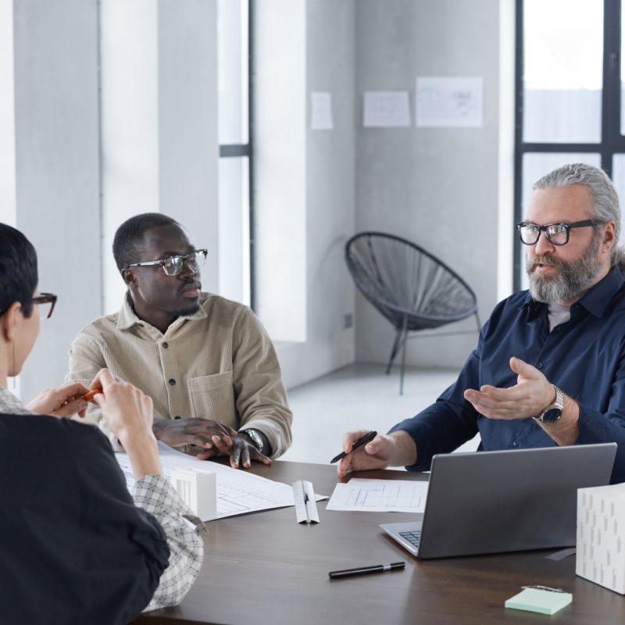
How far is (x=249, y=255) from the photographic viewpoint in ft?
22.4

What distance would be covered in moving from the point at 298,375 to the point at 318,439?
137cm

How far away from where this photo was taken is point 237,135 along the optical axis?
665 cm

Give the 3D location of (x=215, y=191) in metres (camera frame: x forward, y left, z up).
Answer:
(5.46, 0.49, 0.61)

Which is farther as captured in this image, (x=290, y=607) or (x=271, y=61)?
(x=271, y=61)

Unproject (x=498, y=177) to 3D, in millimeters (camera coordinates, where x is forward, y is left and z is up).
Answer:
(7203, -1235, 897)

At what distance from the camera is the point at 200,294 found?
2.99 m

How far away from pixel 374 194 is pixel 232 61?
58.9 inches

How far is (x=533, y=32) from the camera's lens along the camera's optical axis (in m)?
7.30

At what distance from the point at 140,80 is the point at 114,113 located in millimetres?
193

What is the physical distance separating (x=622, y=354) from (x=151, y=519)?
127 cm

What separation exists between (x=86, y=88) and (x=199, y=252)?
197cm

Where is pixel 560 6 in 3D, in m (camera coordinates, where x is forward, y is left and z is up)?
(7.25, -1.66, 2.05)

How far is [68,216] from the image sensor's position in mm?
4422

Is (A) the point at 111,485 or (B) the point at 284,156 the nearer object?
(A) the point at 111,485

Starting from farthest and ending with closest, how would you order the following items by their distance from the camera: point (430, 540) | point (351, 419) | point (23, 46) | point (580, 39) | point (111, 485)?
1. point (580, 39)
2. point (351, 419)
3. point (23, 46)
4. point (430, 540)
5. point (111, 485)

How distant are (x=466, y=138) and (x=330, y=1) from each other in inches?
50.0

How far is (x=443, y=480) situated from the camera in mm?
1732

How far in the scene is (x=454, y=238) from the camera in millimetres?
7344

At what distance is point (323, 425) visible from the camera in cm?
568

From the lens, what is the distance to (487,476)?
176cm

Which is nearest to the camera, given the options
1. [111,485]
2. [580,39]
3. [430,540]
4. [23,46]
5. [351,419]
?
[111,485]

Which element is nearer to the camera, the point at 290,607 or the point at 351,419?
the point at 290,607
